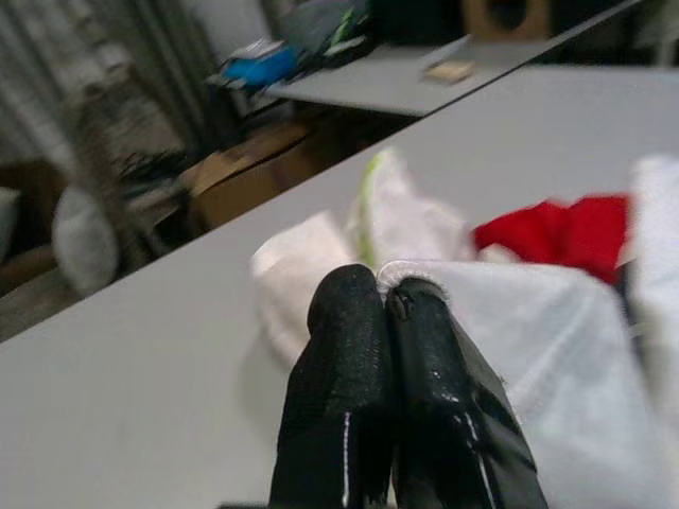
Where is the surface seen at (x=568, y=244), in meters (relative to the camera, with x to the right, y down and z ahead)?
(0.159, -0.010, 0.300)

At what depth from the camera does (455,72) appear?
857mm

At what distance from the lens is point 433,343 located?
6.6 centimetres

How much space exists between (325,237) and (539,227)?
0.565 feet

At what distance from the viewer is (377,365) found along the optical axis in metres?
0.064

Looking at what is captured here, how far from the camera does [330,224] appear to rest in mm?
377

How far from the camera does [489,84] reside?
0.784m

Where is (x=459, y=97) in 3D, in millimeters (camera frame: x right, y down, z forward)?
(217, -296, 782)

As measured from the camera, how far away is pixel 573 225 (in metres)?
0.310

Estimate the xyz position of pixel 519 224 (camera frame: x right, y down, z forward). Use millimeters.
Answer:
(146, -28, 352)

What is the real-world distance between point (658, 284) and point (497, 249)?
0.405 feet

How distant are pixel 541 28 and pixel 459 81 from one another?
0.228 meters

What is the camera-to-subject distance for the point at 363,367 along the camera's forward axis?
0.063m

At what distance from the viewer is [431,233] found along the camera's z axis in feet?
1.144

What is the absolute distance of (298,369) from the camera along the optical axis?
0.069 metres
